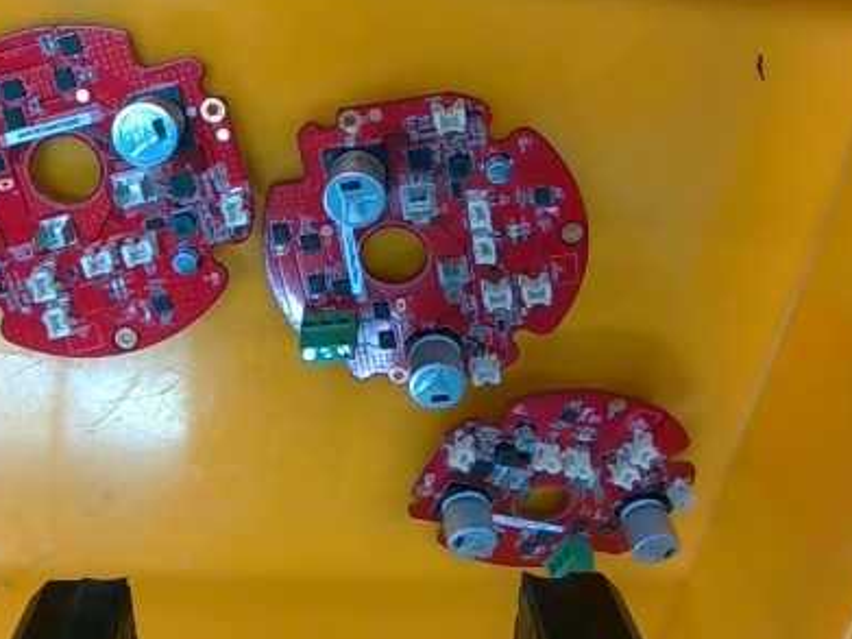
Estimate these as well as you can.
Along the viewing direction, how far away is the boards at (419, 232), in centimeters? The camera is 24.2 centimeters from the boards at (419, 232).
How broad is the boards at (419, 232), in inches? Roughly 3.6 inches.
